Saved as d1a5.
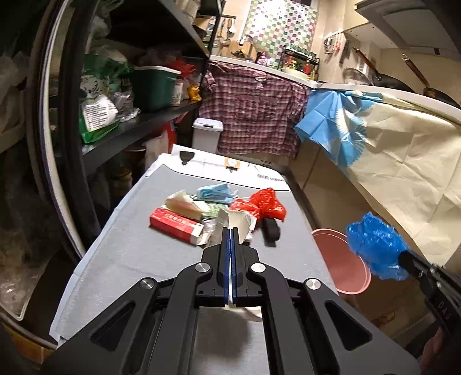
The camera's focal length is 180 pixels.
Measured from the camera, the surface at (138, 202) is thirty-six centimetres away.
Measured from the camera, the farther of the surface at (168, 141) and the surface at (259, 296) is the surface at (168, 141).
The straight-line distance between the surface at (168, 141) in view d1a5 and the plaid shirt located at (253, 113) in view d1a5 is sixty-nine centimetres.
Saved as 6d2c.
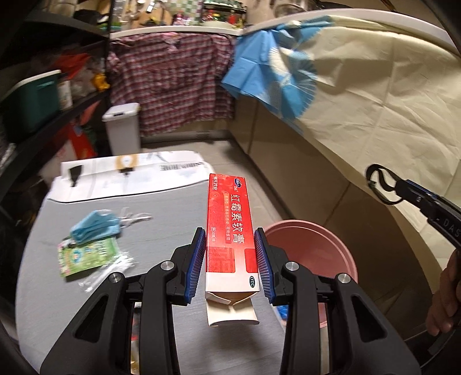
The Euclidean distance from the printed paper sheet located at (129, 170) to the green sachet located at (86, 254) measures twenty-four centimetres.
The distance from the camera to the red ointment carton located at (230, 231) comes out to twelve centimetres.
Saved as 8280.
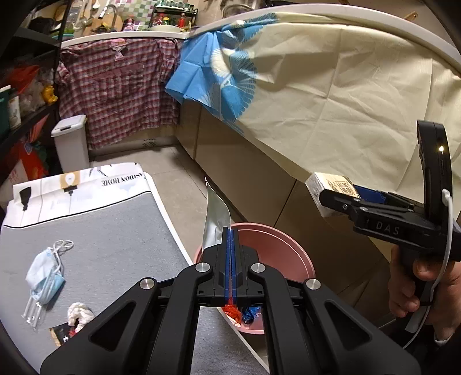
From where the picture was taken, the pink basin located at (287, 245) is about thirty-nine centimetres away.
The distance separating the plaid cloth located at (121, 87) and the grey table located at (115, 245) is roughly ninety-seven centimetres.
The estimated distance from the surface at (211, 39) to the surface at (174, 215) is eighty centimetres.
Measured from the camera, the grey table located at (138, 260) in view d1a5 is twenty-five centimetres away.
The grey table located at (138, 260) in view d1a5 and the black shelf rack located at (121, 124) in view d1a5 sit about thirty-three centimetres from each other.
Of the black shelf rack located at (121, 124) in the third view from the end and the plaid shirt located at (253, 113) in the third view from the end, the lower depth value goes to the black shelf rack.
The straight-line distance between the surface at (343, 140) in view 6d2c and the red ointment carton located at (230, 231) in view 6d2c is thirty-six centimetres.
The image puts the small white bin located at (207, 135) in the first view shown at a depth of one hundred nine centimetres.
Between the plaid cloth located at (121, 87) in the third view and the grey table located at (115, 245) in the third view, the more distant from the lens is the plaid cloth.
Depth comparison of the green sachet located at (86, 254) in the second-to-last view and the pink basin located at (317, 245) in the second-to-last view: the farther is the pink basin.
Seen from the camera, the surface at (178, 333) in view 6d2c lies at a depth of sixteen centimetres.
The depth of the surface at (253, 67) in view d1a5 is one hundred five centimetres.
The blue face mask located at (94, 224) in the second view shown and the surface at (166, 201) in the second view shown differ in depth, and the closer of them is the blue face mask located at (94, 224) in the second view shown.
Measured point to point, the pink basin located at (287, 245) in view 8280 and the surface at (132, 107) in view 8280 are one hundred eight centimetres apart.
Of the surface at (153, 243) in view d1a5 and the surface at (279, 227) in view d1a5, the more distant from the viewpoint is the surface at (279, 227) in view d1a5.
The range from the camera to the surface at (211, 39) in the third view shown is fifty-six centimetres.
